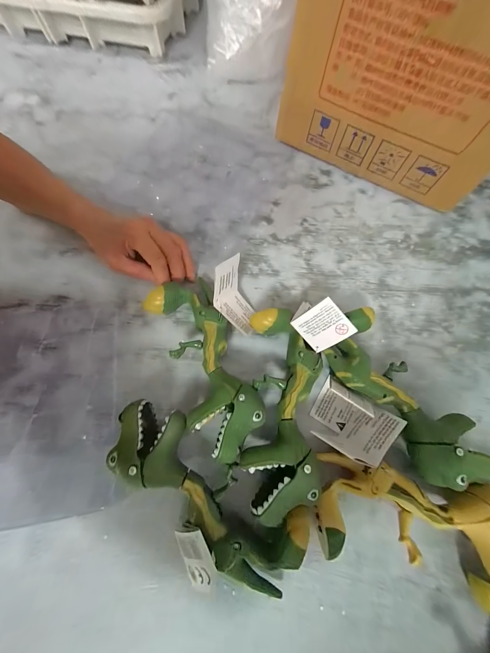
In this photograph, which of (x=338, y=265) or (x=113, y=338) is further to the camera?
(x=338, y=265)

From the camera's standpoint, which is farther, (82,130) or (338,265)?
(82,130)

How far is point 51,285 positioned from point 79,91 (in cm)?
41.5

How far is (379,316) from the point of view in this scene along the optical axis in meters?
0.312

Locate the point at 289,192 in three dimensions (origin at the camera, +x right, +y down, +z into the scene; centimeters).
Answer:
(7.1, -21.0, 38.1)

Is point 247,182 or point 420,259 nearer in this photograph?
point 420,259

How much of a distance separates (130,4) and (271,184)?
42.0cm

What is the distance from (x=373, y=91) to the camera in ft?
0.964

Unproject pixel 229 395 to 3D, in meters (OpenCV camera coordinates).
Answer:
(-0.014, 0.064, 0.225)

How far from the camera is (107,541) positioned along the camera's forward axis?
0.226 meters

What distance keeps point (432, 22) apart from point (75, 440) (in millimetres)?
543

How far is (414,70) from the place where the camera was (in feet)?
0.859

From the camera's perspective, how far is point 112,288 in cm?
31.6

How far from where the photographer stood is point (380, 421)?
0.802 ft

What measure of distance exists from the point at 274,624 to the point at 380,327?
0.309 meters

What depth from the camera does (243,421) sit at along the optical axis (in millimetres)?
219

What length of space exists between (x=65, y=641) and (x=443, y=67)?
2.119ft

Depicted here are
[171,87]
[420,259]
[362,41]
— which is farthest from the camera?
[171,87]

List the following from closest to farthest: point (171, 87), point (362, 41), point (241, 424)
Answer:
point (241, 424), point (362, 41), point (171, 87)

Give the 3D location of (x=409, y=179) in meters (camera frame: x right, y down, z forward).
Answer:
(0.240, -0.215, 0.352)

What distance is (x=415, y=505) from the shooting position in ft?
0.703

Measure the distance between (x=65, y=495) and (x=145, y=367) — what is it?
13.8 centimetres

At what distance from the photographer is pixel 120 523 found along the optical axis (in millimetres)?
231
